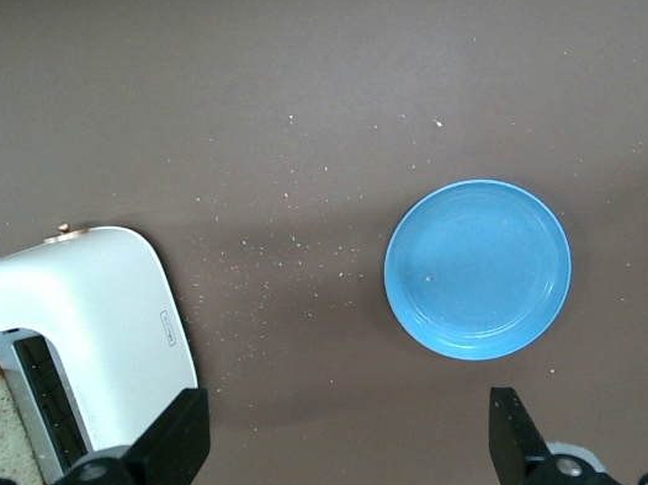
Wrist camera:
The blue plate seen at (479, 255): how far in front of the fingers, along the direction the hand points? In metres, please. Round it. Roughly 0.36 metres.
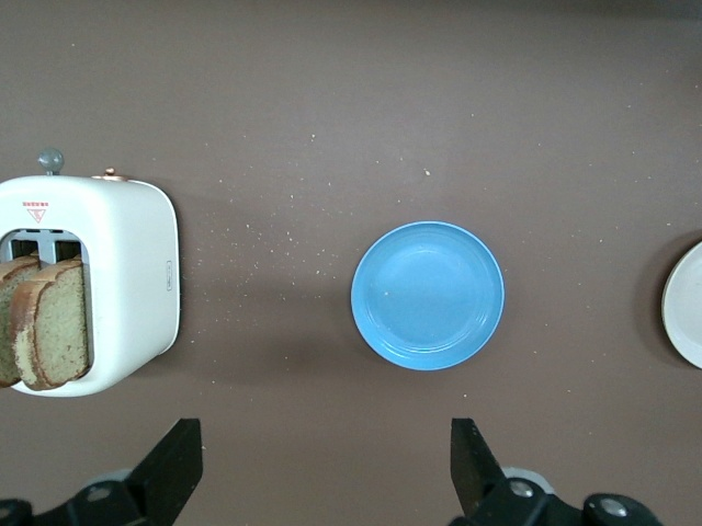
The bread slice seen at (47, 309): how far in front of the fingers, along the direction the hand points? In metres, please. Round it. Roughly 0.19 metres.
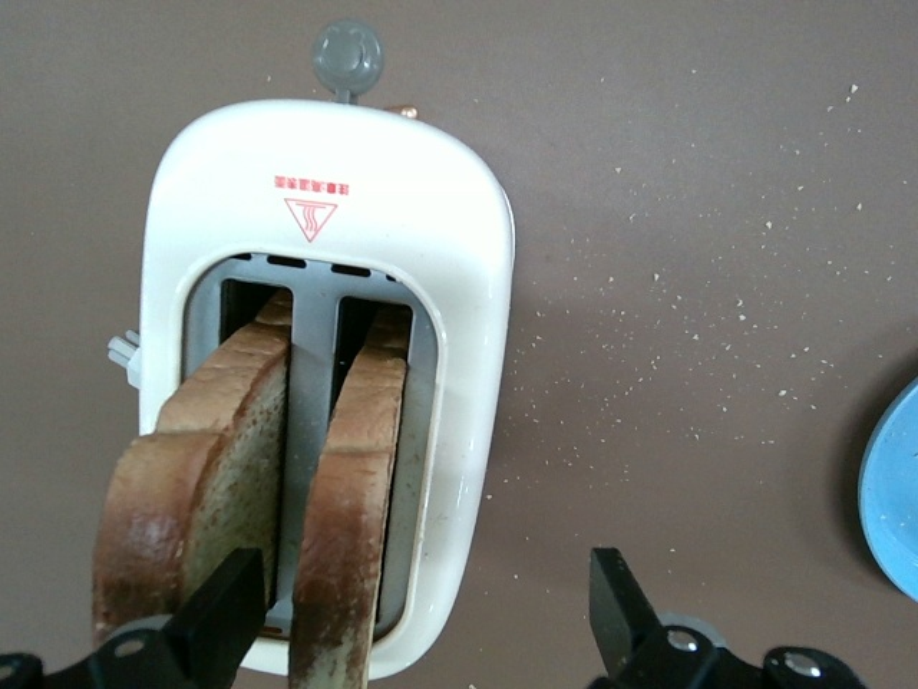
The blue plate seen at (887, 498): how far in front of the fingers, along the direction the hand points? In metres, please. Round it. Roughly 0.18 metres.
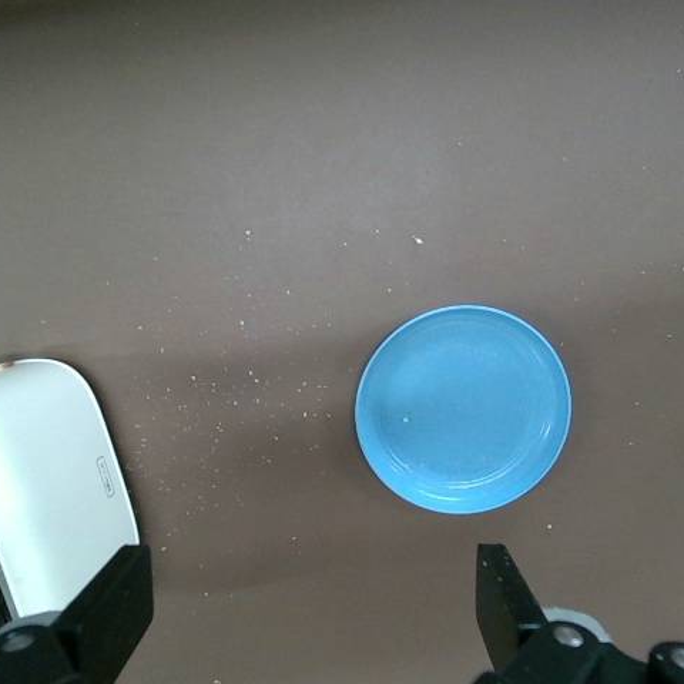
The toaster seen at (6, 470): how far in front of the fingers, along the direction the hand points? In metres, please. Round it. Roughly 0.21 metres.
